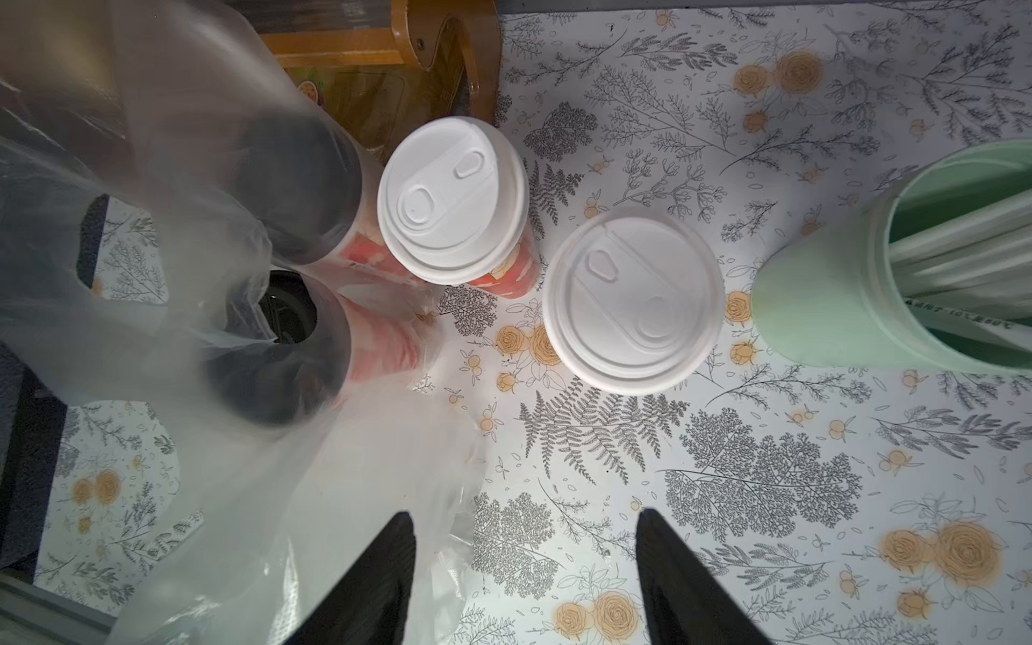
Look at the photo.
Does a 4 centimeters opening suffice to grasp the white cup lid located at (632, 312) across its width?
no
Which is the closer of the two, the white cup lid located at (632, 312) or the pale green cup located at (833, 314)?
the white cup lid
Could you work out the distance between the pale green cup located at (833, 314) and the white cup lid located at (632, 312)? I need it in centimeters.
approx. 15.1 centimeters
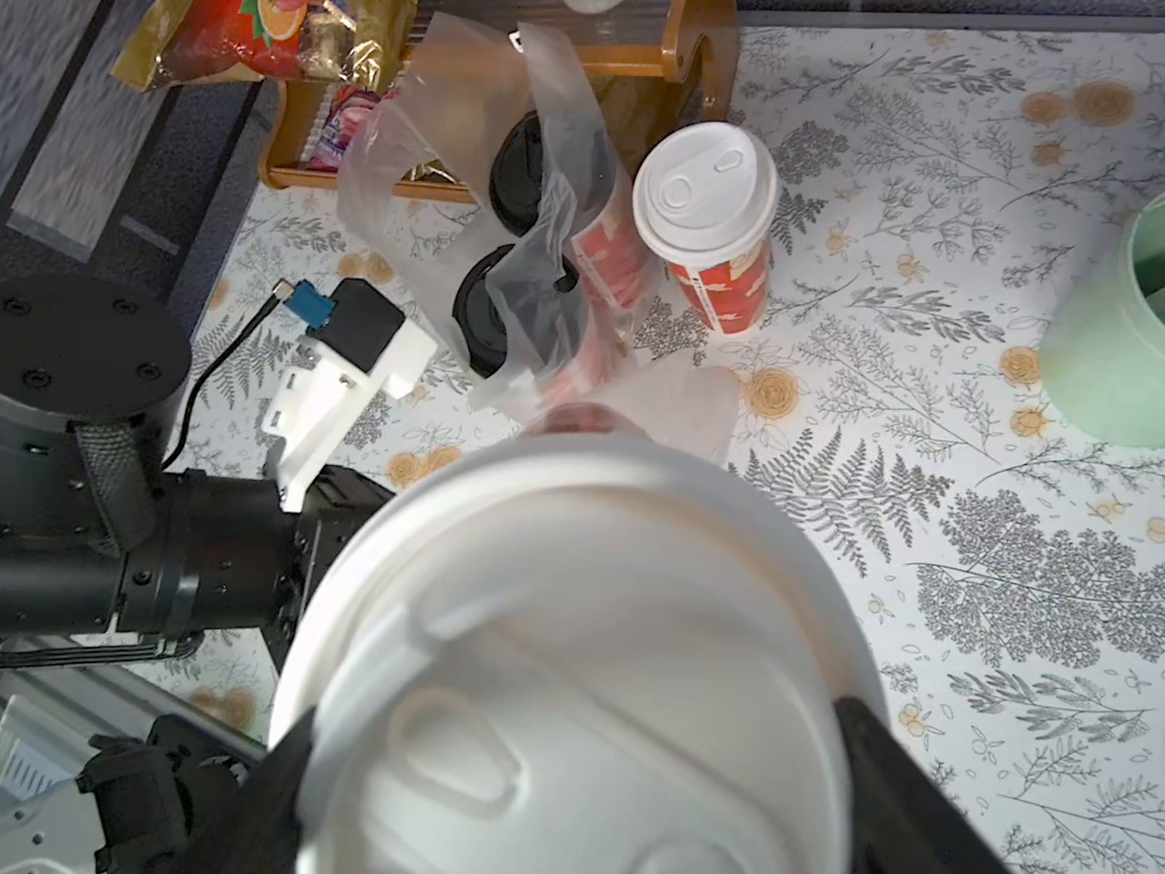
Does a 5 centimeters opening suffice to grasp the white lid located at (703, 186) across its width?
no
Could you work out the distance between the white lid located at (703, 186) and the pale green cup located at (1136, 389)? I need it in centimeters.
approx. 26.9 centimeters
